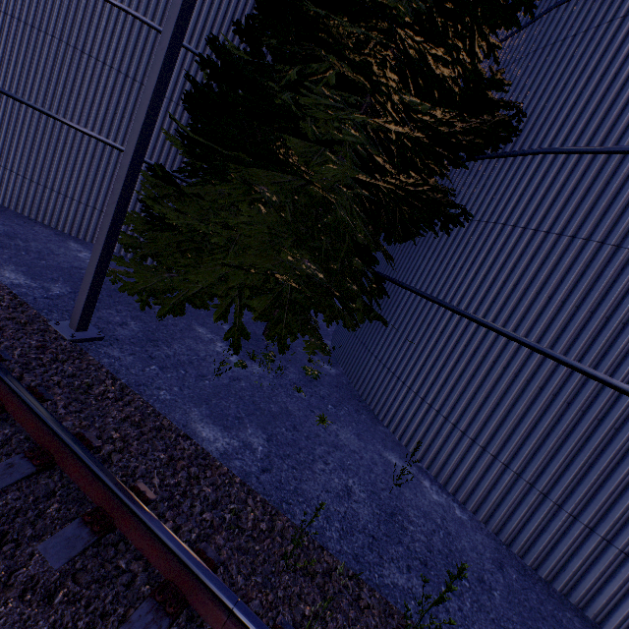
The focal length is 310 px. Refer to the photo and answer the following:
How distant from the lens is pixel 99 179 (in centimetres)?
876

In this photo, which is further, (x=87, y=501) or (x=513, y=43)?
(x=513, y=43)

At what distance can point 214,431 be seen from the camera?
13.5 feet

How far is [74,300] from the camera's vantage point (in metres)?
5.65

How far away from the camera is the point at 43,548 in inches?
82.0

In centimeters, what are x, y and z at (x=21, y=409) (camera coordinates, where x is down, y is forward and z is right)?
(86, 285, -266)

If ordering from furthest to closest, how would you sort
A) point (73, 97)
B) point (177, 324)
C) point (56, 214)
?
point (56, 214) → point (73, 97) → point (177, 324)

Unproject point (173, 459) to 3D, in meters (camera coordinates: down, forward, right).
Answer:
(1.51, 3.28, -1.47)

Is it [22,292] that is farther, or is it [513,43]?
[513,43]

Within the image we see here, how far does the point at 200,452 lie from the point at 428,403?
4.22 m

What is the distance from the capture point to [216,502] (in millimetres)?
3025

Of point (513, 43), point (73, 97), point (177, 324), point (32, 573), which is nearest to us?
point (32, 573)

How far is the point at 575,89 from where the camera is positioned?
17.6ft

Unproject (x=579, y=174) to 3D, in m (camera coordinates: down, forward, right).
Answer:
(-2.22, 4.99, 4.20)

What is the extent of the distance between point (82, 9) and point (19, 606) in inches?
461

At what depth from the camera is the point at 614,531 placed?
4.00 m

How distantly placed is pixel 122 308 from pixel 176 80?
6558 millimetres

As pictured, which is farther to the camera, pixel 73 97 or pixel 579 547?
pixel 73 97

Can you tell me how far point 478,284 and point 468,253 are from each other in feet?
2.46

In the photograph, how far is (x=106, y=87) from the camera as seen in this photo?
323 inches

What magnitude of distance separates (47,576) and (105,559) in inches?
12.3

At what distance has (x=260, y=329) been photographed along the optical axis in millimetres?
8805

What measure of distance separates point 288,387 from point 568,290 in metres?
4.94
